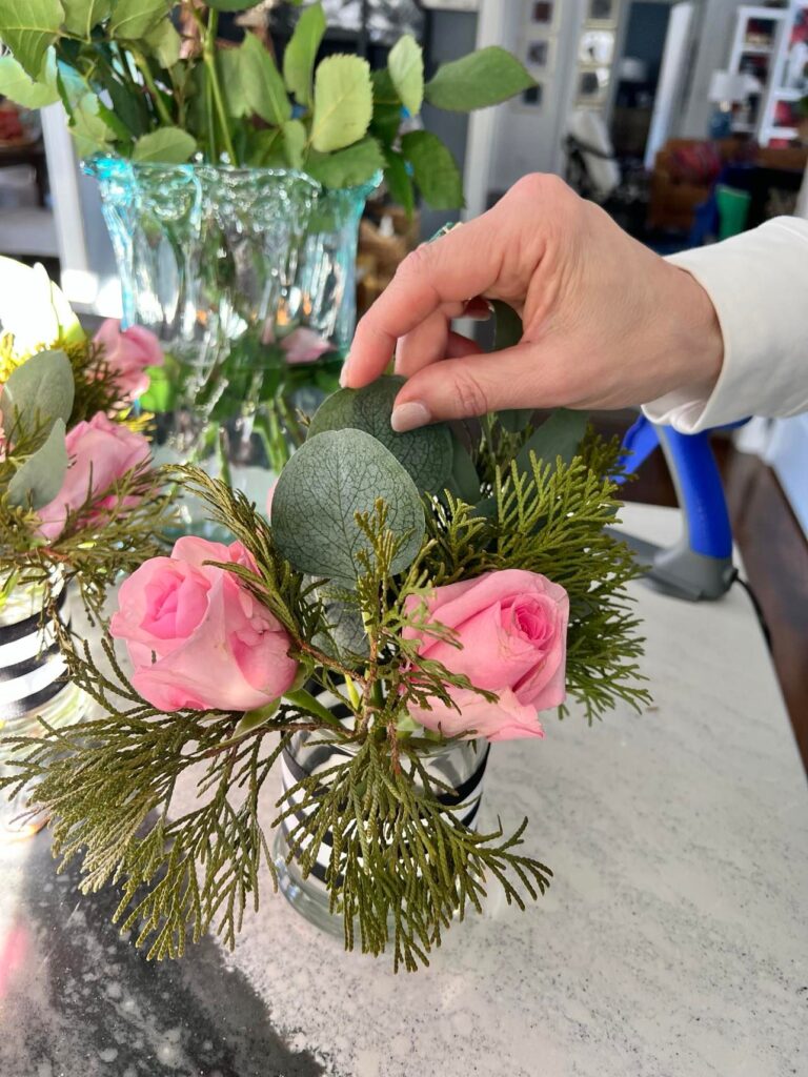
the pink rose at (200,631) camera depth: 34.0 cm
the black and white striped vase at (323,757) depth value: 42.9 cm
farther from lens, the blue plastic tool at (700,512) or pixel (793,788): The blue plastic tool at (700,512)
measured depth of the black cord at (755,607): 71.2 cm
